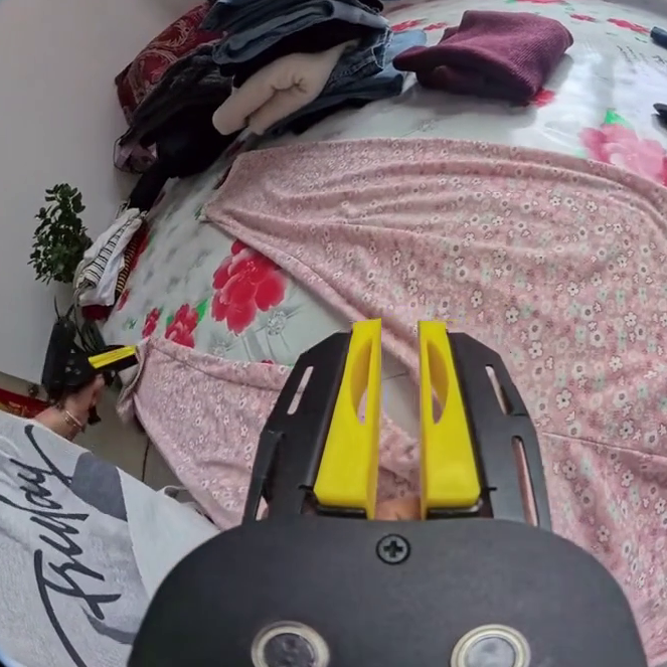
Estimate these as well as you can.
- What's the distance from my viewpoint to the pink floral pajama pants at pixel 502,260? Reply in plain English.
- The distance from the camera to the pink floral pajama pants at pixel 502,260 is 217 mm.
- the depth at the surface at 327,226? Reply in plain English.
- In camera coordinates, the surface at 327,226 has a depth of 325 mm.
- Looking at this photo, what's the depth of the surface at 336,183? Reply in plain English.
- From the lens, the surface at 336,183 is about 384 mm away.
